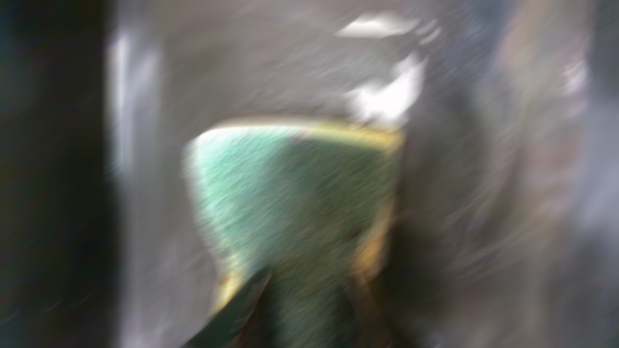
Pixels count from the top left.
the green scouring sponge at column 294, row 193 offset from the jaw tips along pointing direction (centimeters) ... 1.1
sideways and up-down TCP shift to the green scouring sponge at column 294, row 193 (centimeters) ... left: 0.4, then up: 2.6
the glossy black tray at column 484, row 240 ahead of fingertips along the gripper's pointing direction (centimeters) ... 1.3
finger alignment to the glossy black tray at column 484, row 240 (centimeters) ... right: 5.9, then up: 0.8
